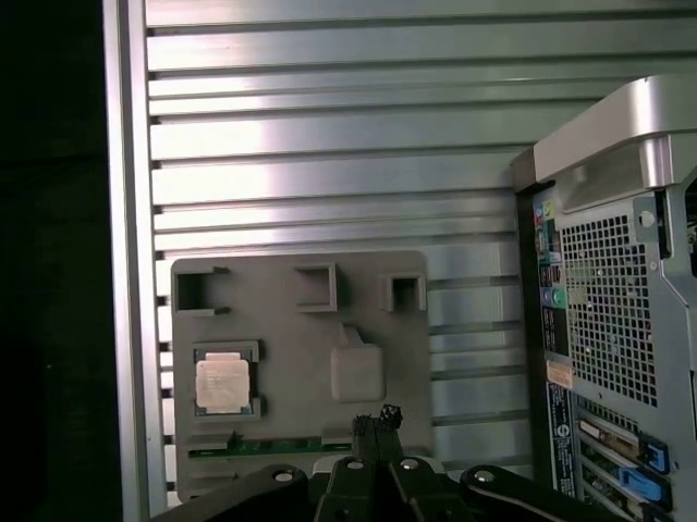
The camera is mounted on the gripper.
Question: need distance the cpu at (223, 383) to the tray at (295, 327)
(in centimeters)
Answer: A string stretched from the cpu at (223, 383) to the tray at (295, 327) would measure 7.3 centimeters.

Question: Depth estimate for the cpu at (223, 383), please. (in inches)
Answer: Looking through the camera, the cpu at (223, 383) is about 13.8 inches away.

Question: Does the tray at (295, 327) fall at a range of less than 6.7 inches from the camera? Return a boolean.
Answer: False

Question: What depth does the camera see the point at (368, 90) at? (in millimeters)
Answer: The point at (368, 90) is at a depth of 383 millimeters.

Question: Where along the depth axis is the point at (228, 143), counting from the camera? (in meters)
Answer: Seen from the camera, the point at (228, 143) lies at a depth of 0.379 meters.

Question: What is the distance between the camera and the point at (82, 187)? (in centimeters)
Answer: The point at (82, 187) is at a depth of 120.1 centimeters.

